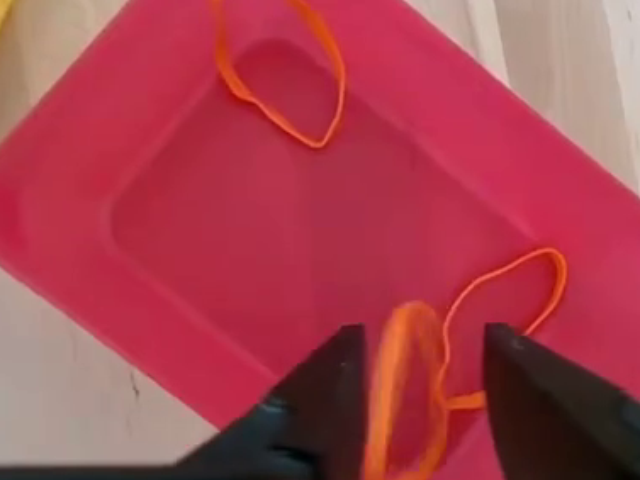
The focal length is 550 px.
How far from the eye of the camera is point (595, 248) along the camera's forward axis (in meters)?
0.196

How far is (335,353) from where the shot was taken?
3.52 inches

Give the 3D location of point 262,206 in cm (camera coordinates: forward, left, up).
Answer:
(21.8, 2.2, 1.3)

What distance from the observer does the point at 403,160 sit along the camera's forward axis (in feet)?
0.726

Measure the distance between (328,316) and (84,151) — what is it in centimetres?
10.2

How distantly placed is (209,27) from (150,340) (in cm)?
10.7

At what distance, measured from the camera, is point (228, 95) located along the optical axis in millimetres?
221

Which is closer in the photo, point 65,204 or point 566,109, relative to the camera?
point 65,204

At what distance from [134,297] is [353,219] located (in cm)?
8.7

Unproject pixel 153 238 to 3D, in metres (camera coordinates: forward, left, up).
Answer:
(0.216, 0.063, 0.000)

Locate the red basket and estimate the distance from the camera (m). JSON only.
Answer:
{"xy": [333, 245], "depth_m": 0.218}

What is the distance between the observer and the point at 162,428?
0.703ft

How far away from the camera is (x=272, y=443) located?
0.062 meters

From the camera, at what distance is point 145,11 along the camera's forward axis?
162 mm

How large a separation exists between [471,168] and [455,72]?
0.168 feet

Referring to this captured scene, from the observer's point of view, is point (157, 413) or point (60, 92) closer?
point (60, 92)

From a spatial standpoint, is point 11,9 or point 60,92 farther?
point 11,9

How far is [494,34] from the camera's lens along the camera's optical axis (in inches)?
8.97
